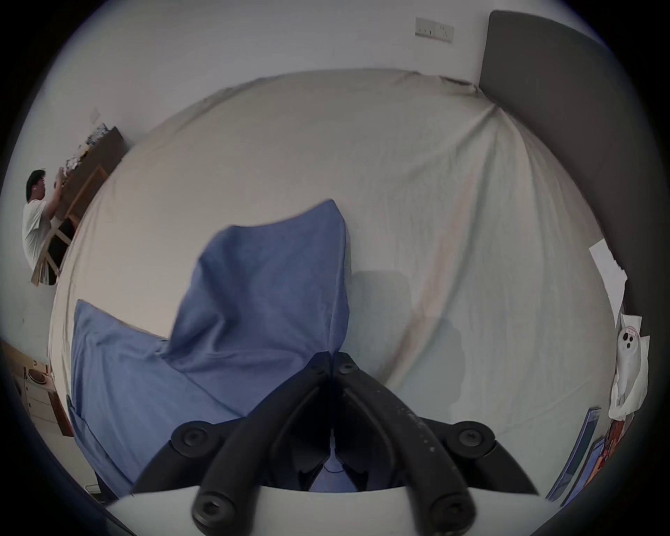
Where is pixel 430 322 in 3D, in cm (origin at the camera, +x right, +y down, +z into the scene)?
(7.5, 4.2, 14.2)

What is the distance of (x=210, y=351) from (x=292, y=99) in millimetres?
553

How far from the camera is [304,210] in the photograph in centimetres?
19.9

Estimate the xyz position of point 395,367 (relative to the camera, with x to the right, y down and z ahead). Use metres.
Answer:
(0.044, 0.073, 0.131)

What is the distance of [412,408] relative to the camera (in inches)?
4.53

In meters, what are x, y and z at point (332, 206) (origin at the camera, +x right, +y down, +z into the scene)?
(-0.003, -0.063, 0.193)

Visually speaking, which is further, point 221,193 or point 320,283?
point 221,193

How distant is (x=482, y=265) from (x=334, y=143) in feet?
0.81

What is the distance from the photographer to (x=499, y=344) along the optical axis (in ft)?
0.41

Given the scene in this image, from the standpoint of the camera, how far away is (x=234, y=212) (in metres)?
0.21

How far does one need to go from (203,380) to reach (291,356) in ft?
0.31

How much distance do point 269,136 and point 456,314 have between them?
0.37 metres

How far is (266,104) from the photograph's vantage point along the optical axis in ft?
1.26

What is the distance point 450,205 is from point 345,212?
118 millimetres

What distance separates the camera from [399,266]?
16.5cm

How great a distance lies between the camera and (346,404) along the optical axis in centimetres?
7.1

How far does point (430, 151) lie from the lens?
0.767 ft

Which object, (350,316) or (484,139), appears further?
(484,139)

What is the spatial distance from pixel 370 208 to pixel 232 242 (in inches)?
5.61

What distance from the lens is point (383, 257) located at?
0.17m

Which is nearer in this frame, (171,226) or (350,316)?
(350,316)

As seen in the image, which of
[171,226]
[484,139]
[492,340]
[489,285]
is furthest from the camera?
[484,139]

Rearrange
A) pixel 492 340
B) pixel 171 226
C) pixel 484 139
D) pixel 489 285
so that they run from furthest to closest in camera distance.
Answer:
1. pixel 484 139
2. pixel 171 226
3. pixel 489 285
4. pixel 492 340
